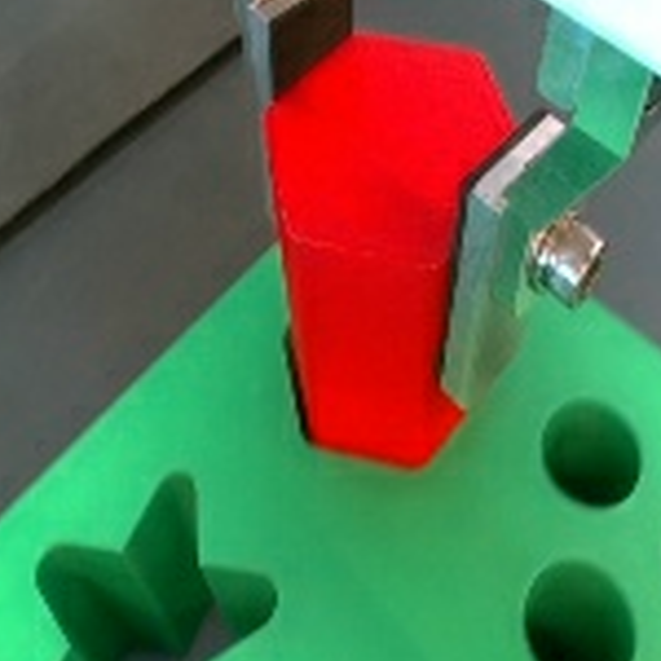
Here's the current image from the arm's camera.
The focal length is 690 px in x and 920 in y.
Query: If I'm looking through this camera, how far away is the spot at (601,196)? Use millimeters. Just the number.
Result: 260
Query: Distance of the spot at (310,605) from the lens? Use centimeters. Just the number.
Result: 14.3
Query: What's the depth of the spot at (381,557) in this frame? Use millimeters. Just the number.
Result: 147
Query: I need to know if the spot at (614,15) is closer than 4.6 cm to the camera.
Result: no
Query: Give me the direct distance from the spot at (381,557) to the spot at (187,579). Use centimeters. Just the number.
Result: 6.2
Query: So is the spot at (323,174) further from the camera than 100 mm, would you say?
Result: yes
